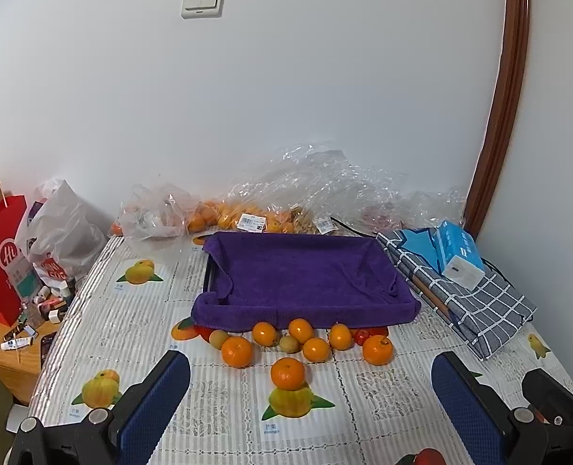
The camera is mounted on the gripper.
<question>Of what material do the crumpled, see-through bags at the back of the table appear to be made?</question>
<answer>Clear plastic</answer>
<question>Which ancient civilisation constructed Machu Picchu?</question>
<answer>Machu Picchu was constructed by the Inca civilisation.</answer>
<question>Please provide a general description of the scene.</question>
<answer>A table with a patterned covering stands against a plain wall. An empty open container sits near its centre, with several round, fruit-like objects in front of it and crumpled bags behind it. A folded cloth with dark lines and a small packet lie to the right, and dark parts of the gripper are visible at the lower edges.</answer>
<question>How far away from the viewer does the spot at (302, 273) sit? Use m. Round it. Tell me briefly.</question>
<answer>About 0.51 m.</answer>
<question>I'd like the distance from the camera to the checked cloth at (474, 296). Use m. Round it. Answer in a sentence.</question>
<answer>I'd say 0.48 m.</answer>
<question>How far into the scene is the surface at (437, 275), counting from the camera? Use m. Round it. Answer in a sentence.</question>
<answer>It's 0.49 m away.</answer>
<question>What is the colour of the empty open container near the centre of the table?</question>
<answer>Purple</answer>
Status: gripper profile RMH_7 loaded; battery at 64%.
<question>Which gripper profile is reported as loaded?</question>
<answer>The loaded gripper profile is RMH_7.</answer>
